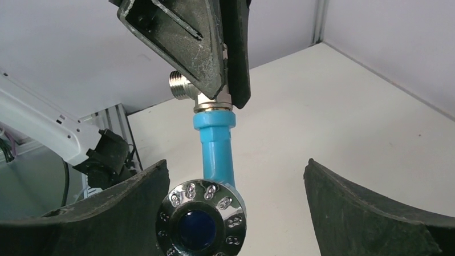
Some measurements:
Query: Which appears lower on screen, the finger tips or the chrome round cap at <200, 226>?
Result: The chrome round cap at <200, 226>
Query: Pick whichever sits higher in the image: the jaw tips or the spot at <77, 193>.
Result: The jaw tips
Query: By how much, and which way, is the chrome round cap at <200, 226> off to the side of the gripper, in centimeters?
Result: Left: 1.5 cm
